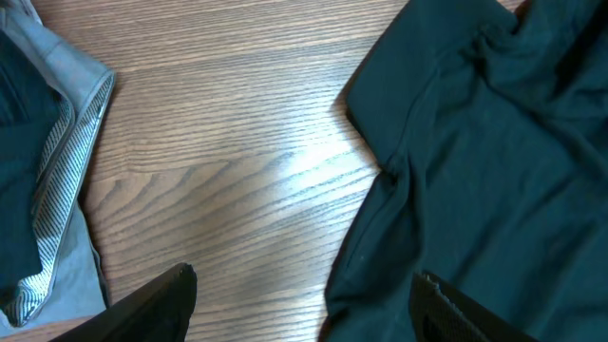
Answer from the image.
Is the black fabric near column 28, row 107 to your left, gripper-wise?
yes
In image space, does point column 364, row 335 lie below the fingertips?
yes
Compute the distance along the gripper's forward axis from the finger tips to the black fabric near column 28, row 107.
around 10.2 cm
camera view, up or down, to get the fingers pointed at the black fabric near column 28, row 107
up
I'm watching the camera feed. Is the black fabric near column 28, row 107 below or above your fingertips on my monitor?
above
